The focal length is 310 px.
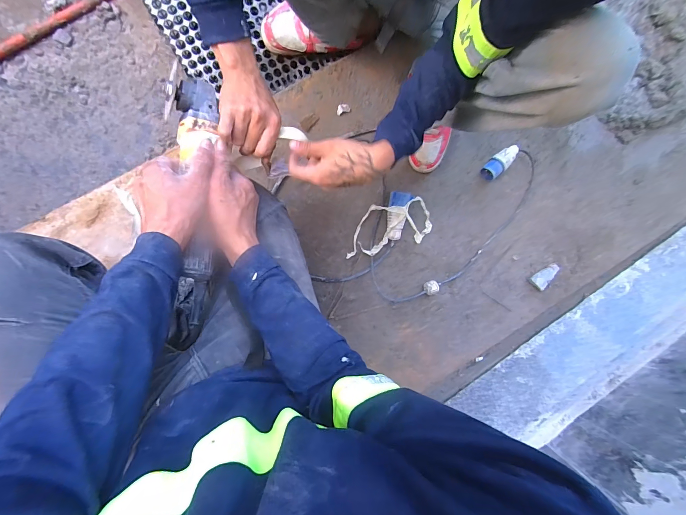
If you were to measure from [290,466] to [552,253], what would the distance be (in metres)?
0.958

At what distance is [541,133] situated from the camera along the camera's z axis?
2.904 feet

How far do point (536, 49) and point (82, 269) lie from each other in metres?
0.617

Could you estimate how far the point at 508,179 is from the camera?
868 mm

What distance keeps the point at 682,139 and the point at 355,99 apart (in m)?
1.090

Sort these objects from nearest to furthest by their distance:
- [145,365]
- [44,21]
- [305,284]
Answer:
[145,365] < [305,284] < [44,21]

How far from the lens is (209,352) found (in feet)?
1.328

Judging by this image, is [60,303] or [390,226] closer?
[60,303]

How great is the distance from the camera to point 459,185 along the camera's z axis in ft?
2.722

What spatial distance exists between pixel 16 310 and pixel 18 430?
120 mm

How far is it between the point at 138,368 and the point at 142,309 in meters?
0.053

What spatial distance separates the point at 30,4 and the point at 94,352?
1026 mm

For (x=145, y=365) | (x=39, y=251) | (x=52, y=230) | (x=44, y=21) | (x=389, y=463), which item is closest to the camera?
(x=389, y=463)

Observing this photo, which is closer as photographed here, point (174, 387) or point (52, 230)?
point (174, 387)

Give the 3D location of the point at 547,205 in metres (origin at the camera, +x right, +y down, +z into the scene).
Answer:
(0.604, -0.155, 0.906)

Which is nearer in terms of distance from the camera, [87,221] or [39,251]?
[39,251]

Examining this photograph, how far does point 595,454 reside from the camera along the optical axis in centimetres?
67.9

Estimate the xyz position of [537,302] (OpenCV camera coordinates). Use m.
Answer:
(0.579, 0.134, 0.910)

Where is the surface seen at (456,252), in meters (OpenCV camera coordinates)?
(0.320, -0.015, 0.865)

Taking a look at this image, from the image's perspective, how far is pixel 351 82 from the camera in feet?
2.360

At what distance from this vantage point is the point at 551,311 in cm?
91.5

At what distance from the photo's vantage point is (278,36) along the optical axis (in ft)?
2.177

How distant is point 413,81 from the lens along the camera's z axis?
458 mm
